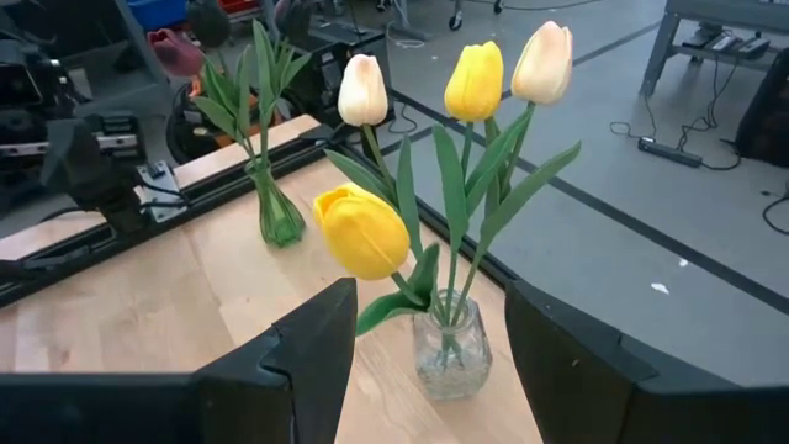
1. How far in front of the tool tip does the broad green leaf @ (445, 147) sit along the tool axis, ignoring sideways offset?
Approximately 16.6 cm.
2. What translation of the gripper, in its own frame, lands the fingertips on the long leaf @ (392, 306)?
Left 1.3 cm / down 6.4 cm / forward 9.5 cm.
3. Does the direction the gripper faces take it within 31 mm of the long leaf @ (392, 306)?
No.
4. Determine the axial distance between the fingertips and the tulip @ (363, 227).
Approximately 4.9 cm.
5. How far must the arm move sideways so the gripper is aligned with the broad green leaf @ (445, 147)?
Right 2.1 cm.
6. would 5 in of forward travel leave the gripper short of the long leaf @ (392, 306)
No.
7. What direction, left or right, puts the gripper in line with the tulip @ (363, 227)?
Left.
